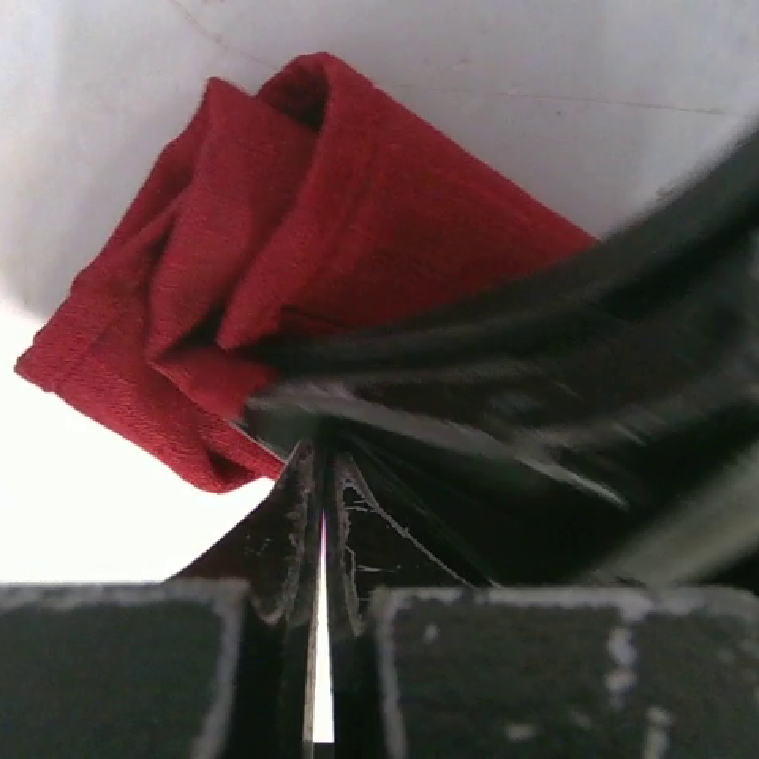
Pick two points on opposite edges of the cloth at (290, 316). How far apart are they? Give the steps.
Physical span ~ 9.2 cm
Edges: (179, 474), (426, 125)
Span in pixels = sqrt((426 - 179)**2 + (474 - 125)**2) = 428 px
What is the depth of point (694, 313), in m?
0.081
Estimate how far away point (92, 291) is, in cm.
13.0
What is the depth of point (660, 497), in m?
0.087
